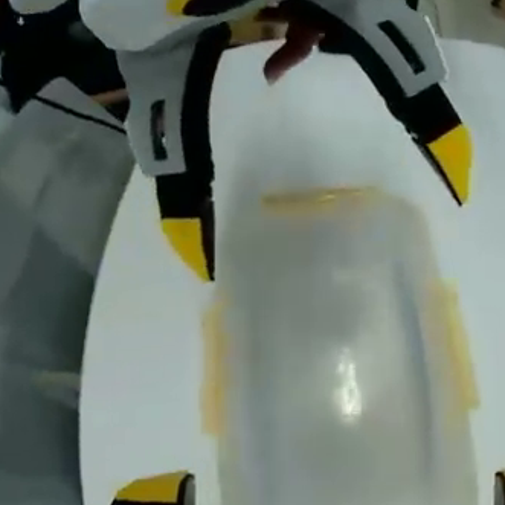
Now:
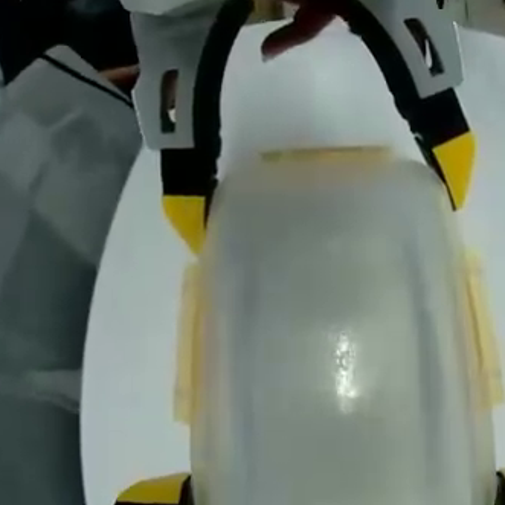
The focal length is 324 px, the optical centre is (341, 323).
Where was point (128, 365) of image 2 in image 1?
[121, 345]
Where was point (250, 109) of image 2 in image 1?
[224, 131]
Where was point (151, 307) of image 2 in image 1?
[140, 298]
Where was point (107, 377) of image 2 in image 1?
[103, 357]
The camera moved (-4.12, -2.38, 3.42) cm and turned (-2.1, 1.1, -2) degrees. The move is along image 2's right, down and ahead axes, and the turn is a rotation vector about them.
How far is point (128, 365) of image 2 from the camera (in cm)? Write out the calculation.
Same point in image 1: (121, 345)
Lens distortion: too large to triangulate
Depth ≈ 17.9 cm
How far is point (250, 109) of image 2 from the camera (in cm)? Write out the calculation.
Same point in image 1: (224, 131)
Lens distortion: too large to triangulate
Depth ≈ 25.4 cm
